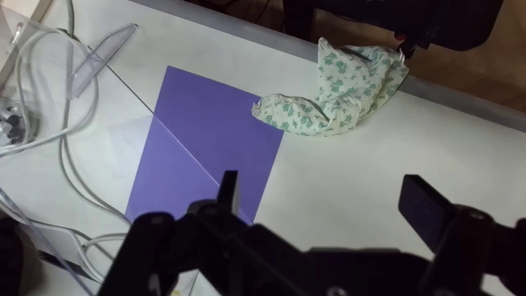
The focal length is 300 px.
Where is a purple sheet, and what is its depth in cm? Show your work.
Pixel: (223, 141)
Edges: (146, 141), (268, 177)
Size in pixels = sqrt((268 - 146)^2 + (177 - 141)^2) = 127 px
Real size: about 25.6 cm
Distance from the camera = focal length * real size / size in pixels = 300 * 25.6 / 127 = 60.5 cm
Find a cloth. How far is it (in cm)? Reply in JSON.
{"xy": [362, 72], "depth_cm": 54.1}
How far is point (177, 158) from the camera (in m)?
0.605
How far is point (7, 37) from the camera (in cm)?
61.3
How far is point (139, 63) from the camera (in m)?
0.600
